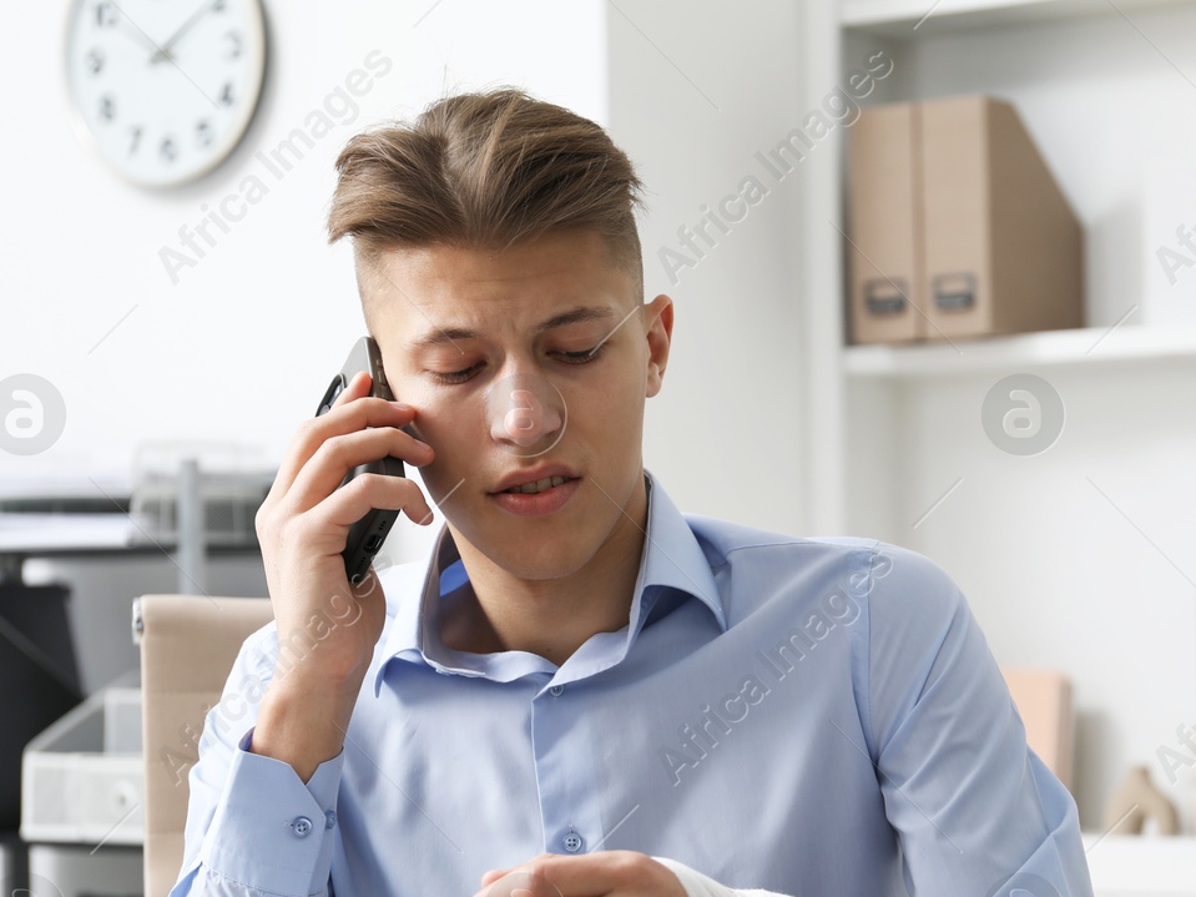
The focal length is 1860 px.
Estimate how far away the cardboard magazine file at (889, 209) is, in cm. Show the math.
Edges: (877, 106), (886, 342)
Actual span ≈ 34.5 cm
Span in pixels = √((886 - 877)² + (342 - 106)²) = 236 px
Distance = focal length × actual span / span in pixels = 1860 × 34.5 / 236 = 271.9 cm
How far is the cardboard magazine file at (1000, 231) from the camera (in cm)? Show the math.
Edges: (997, 98), (997, 335)
Actual span ≈ 33.7 cm
Span in pixels = 335 - 98 = 237 px
Distance = focal length × actual span / span in pixels = 1860 × 33.7 / 237 = 264.5 cm
